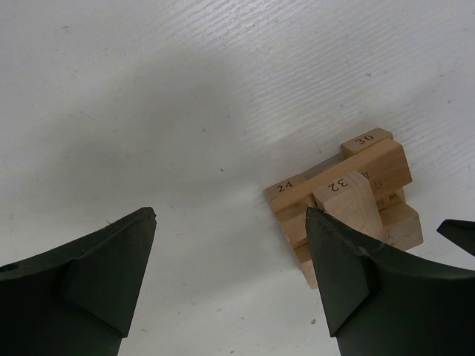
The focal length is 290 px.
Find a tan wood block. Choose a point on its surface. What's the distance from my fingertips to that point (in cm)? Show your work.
Where the fingertips would meet: pixel (228, 213), depth ≈ 14.9 cm
Tan wood block: pixel (274, 190), depth ≈ 17.2 cm
Ahead = object depth - fingertip depth = 17.2 - 14.9 = 2.3 cm
Right of the fingertips ≈ 2.7 cm
Down from the fingertips ≈ -1.1 cm
Total distance = sqrt(ahead^2 + right^2 + down^2) = sqrt(2.3^2 + 2.7^2 + (-1.1)^2) = 3.7 cm
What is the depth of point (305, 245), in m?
0.181
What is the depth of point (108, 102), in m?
0.148
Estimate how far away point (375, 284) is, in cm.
7.3
